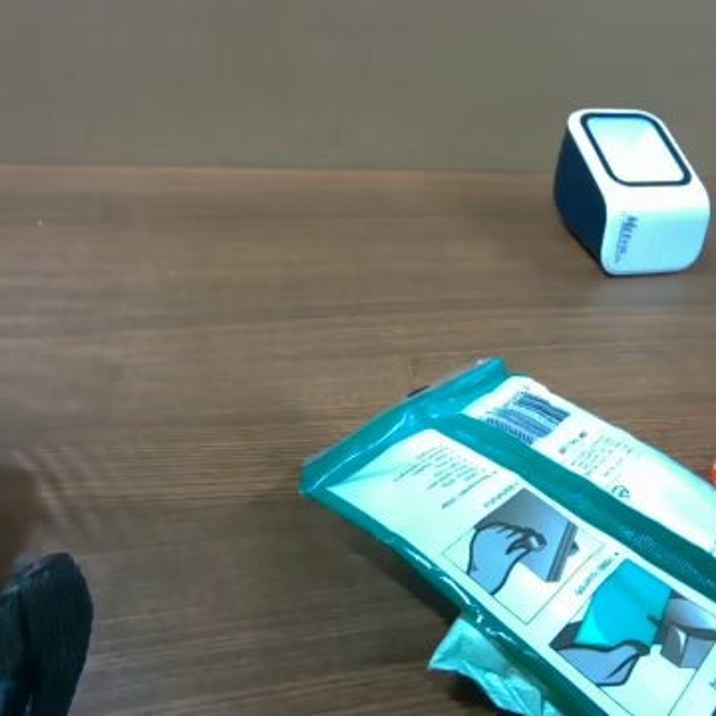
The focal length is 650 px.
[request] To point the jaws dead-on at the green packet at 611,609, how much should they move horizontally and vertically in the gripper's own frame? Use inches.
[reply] right 2.5 in and down 4.0 in
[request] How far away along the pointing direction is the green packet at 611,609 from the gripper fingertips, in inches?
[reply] approximately 3.5 in
